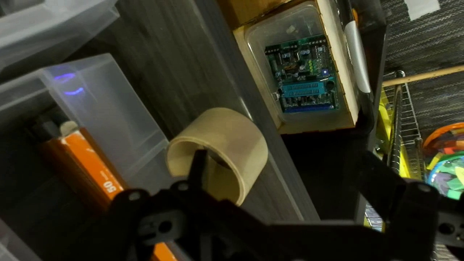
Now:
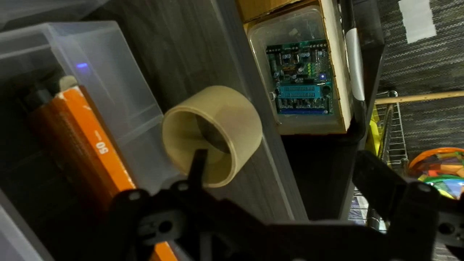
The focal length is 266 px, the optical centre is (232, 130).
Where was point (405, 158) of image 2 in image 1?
[418, 138]
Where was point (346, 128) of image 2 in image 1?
[354, 122]
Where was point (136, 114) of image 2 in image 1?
[140, 143]
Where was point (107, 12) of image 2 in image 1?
[100, 42]
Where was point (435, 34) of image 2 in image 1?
[438, 8]
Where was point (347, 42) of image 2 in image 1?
[347, 36]
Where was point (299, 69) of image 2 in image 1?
[300, 67]
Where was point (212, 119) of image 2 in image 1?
[215, 147]
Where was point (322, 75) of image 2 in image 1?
[325, 71]
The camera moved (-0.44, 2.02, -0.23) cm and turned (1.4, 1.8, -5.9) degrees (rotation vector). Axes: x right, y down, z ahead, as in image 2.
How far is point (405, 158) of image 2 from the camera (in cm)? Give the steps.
Match in image 1: (418, 138)
Lens distortion: small
With the camera's turn undone = (418, 138) rotated by (-1.4, -1.8, 5.9) degrees = (404, 163)
Shift in y = 163 - 158 = 5 px, too small to triangulate
Depth by eye: about 130.0 cm
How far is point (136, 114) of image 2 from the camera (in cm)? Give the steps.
Match in image 1: (140, 143)
Lens distortion: small
With the camera's turn undone = (140, 143) rotated by (-1.4, -1.8, 5.9) degrees = (129, 140)
Shift in y = 140 - 114 = 26 px
Pixels from centre = 140 - 130 = 10 px
Depth = (focal length * move down - pixels from centre * move ahead) / shift = (266 * 2.02 - 10 * (-0.23)) / 26 = (537.32 - (-2.3)) / 26 = 539.62 / 26 = 20.8 cm
